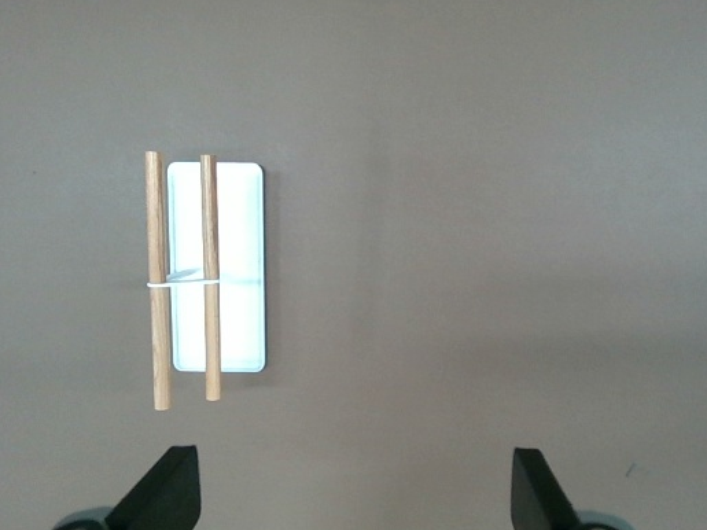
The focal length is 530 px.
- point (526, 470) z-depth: 13.2 centimetres
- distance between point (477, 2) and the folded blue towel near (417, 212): not in the image
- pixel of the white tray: (236, 219)
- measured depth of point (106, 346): 64.5 centimetres
